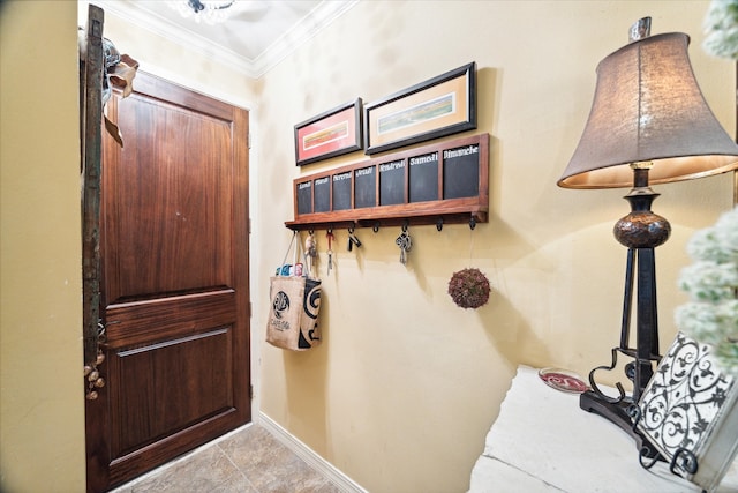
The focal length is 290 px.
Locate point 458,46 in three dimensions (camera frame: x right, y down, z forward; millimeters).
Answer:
(335, -747, 1086)

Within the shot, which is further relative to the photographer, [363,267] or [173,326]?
[173,326]

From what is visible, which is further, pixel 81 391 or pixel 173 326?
pixel 173 326

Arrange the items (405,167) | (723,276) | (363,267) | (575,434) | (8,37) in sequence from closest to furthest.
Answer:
(723,276) → (8,37) → (575,434) → (405,167) → (363,267)

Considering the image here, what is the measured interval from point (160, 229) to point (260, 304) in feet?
2.50

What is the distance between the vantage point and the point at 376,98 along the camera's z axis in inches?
52.1

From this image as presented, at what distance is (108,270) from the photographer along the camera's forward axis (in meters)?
1.46

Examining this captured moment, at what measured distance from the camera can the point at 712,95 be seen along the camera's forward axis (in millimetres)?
695

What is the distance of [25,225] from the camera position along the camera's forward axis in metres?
0.43

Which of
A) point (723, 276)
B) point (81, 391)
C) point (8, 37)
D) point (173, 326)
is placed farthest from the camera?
point (173, 326)

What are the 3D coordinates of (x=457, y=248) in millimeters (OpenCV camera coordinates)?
(338, 9, 1110)

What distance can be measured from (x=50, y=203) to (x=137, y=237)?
4.37ft

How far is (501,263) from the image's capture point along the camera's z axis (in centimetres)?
101

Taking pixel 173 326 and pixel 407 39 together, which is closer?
pixel 407 39

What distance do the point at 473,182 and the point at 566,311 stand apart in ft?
1.67

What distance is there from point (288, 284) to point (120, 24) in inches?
62.2

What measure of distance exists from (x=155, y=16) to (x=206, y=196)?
3.16ft

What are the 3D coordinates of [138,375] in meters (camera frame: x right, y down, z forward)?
(-1.25, 0.70, 1.57)

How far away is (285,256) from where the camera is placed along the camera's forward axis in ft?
5.90

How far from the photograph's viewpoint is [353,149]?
1.38 meters

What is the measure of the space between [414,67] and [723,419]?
1.30 metres

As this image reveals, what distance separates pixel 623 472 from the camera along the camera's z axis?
52cm

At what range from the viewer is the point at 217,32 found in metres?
1.67
